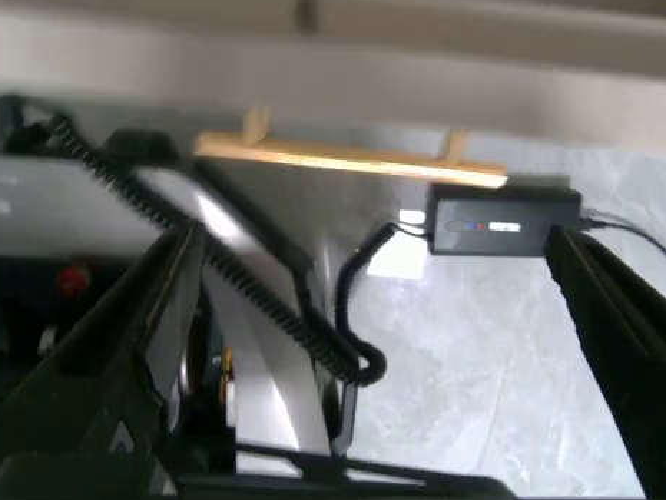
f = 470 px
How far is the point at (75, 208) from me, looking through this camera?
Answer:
43.4 cm
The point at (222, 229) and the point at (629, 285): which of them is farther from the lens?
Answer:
The point at (222, 229)
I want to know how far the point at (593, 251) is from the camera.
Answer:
10.6 cm
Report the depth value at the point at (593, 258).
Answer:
10.4 cm
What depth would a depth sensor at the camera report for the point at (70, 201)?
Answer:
43.2 cm
